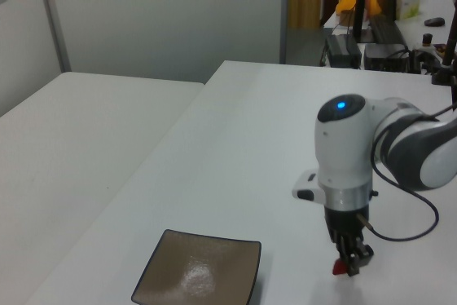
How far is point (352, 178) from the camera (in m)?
0.789
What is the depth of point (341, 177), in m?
0.791
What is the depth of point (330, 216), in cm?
86.6
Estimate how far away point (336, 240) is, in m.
0.938
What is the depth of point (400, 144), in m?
0.720
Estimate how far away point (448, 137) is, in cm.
68.8
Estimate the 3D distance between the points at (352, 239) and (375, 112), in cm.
23.3
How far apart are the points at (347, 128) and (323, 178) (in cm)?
10.8
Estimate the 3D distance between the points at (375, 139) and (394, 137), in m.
0.041
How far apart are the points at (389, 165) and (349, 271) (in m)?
0.276
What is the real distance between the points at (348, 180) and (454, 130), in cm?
16.9
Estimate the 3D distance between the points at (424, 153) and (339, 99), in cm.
15.4
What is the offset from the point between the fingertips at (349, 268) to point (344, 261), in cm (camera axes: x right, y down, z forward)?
-0.9, -1.3, 0.7
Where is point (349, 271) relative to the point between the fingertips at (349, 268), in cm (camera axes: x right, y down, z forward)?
-0.9, 0.3, -2.4
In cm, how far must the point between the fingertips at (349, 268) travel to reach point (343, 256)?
2.7
